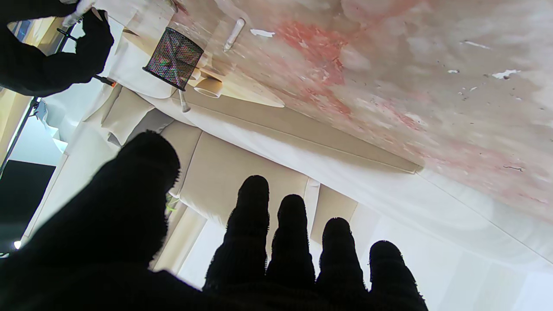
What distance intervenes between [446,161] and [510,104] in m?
0.223

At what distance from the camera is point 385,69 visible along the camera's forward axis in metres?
0.197

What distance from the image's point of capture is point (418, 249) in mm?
455

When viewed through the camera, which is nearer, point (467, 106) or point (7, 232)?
point (467, 106)

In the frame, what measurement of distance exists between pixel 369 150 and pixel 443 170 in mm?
146

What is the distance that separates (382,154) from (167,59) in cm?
49.4

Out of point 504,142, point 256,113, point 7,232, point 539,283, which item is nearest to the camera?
point 504,142

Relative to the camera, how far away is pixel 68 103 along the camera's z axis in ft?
4.718

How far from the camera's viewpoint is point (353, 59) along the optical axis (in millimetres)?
209

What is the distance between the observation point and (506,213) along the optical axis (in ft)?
1.357

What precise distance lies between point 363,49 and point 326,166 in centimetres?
38.3

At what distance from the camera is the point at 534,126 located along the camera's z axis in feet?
0.537

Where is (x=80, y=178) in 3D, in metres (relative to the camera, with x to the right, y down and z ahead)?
(-0.685, 0.064, 0.805)

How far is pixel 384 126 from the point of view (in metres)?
0.354

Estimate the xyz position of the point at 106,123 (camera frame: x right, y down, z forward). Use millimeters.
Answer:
(-576, -121, 784)

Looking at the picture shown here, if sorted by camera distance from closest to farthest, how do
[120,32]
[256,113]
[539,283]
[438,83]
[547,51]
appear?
[547,51] < [438,83] < [539,283] < [256,113] < [120,32]

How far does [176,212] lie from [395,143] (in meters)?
0.619

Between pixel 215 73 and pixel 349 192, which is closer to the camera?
pixel 349 192

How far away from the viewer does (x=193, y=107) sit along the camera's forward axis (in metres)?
0.730

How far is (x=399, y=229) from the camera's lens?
1.558ft

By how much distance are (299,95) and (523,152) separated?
31.8 centimetres

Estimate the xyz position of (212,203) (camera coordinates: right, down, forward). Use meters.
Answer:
(-0.181, 0.120, 0.647)

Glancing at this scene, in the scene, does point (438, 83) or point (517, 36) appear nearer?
point (517, 36)
